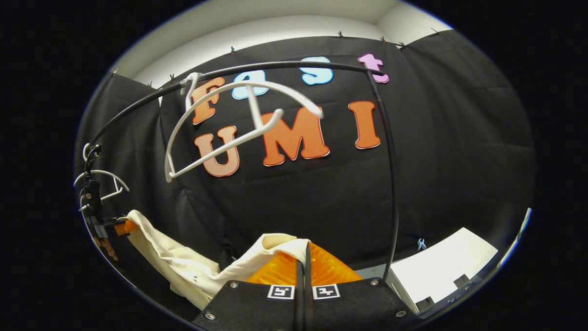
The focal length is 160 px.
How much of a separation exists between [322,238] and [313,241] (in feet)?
0.233

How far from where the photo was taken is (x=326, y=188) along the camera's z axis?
0.900m

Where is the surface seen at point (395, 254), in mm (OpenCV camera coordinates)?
(909, 910, 963)

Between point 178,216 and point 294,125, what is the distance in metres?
1.085

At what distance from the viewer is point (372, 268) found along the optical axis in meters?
0.952

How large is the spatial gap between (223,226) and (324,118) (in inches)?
47.19

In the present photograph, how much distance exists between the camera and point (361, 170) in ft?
2.858

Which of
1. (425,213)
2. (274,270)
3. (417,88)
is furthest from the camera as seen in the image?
(425,213)

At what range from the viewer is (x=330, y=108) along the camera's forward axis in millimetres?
830

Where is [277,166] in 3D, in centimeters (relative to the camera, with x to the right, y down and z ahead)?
(-9.6, 0.9, 90.9)

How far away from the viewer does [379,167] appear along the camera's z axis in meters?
0.864

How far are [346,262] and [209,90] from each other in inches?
72.61

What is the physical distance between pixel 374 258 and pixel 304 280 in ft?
4.587

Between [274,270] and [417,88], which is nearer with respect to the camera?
[274,270]

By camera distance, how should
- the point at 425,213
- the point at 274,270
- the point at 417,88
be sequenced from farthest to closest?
the point at 425,213
the point at 417,88
the point at 274,270

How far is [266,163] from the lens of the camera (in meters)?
0.907

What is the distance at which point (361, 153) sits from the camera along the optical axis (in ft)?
2.811

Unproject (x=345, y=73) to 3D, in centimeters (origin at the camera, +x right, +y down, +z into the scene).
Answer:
(31.0, -66.1, 78.6)

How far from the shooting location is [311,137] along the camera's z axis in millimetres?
859

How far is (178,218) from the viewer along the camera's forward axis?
2.792 ft

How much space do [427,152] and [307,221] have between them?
102.7 centimetres

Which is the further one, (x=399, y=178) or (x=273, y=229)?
(x=273, y=229)
